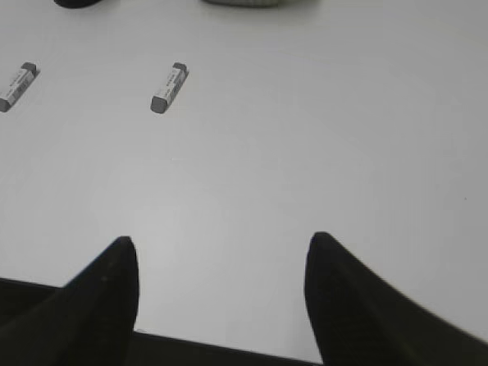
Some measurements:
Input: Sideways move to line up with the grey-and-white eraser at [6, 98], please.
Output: Just about 22.3 centimeters to the left.
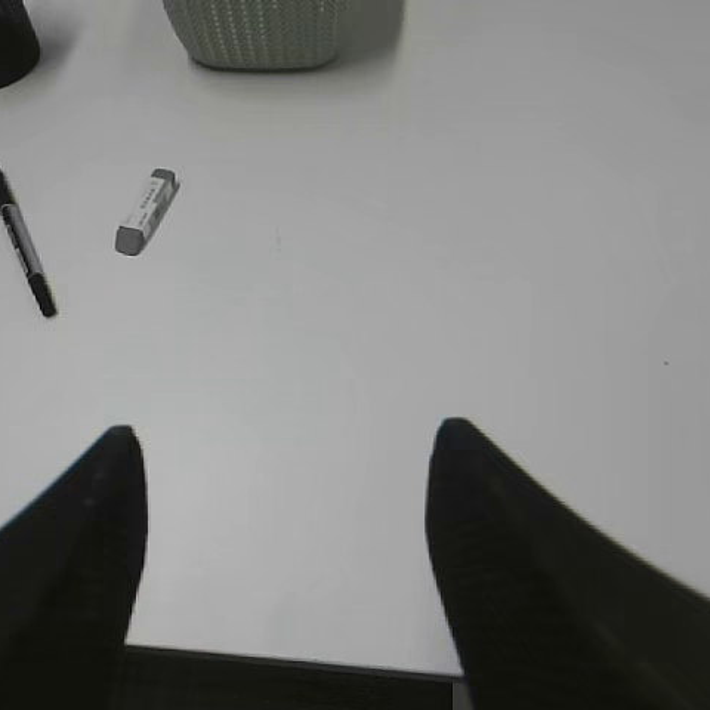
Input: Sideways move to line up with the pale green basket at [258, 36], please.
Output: Just about 1.2 centimeters to the left.
